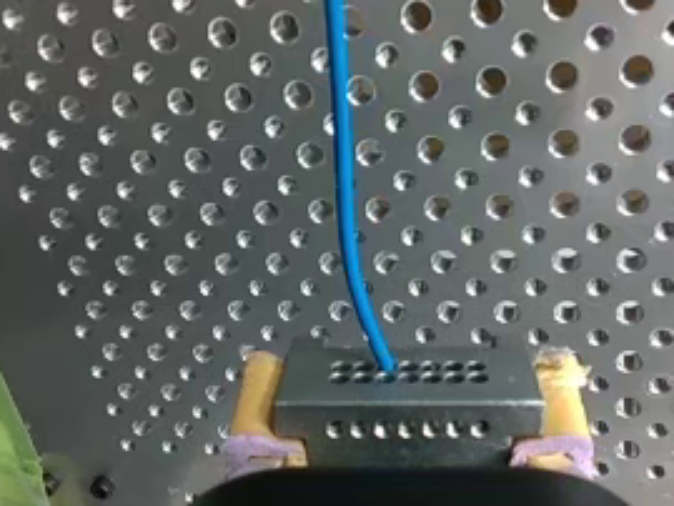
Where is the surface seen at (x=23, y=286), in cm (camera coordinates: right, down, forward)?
(-12.2, 1.3, 30.8)

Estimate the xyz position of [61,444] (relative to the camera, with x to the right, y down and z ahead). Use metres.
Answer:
(-0.123, 0.086, 0.351)

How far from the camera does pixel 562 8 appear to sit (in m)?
0.20

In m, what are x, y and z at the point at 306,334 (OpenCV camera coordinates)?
(-0.011, 0.030, 0.282)

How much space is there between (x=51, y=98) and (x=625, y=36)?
18.3 centimetres

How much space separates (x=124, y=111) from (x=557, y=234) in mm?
148

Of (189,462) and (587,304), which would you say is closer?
(587,304)

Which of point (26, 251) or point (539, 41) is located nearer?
point (539, 41)

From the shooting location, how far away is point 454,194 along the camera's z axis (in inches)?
9.40

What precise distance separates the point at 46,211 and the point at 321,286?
0.344ft

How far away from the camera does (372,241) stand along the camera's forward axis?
255 millimetres

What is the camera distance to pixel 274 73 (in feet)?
0.77

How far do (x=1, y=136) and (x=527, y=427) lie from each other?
23.2 centimetres

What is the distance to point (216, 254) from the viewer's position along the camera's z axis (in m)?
0.28

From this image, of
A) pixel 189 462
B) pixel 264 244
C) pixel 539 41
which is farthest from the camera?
pixel 189 462

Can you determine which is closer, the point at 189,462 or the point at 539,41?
the point at 539,41

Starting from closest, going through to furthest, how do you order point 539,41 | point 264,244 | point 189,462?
1. point 539,41
2. point 264,244
3. point 189,462

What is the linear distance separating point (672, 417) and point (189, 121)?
0.19 metres

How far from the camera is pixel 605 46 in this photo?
0.675ft

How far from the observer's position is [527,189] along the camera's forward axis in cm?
23.1

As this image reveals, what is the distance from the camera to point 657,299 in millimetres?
237

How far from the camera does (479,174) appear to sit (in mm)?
233

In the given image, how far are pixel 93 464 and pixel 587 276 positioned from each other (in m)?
0.24
